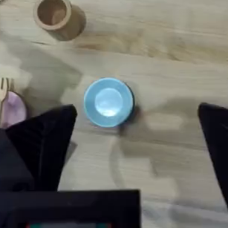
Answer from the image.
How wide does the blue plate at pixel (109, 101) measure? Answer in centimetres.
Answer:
To grasp the blue plate at pixel (109, 101), the gripper must open about 8.1 centimetres.
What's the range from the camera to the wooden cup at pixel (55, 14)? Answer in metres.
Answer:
In camera coordinates, the wooden cup at pixel (55, 14) has a depth of 0.429 metres.
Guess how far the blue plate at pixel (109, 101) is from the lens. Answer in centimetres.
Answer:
From the lens, the blue plate at pixel (109, 101) is about 43.2 centimetres away.
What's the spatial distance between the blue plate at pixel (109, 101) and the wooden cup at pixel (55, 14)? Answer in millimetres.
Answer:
The blue plate at pixel (109, 101) and the wooden cup at pixel (55, 14) sit about 162 millimetres from each other.
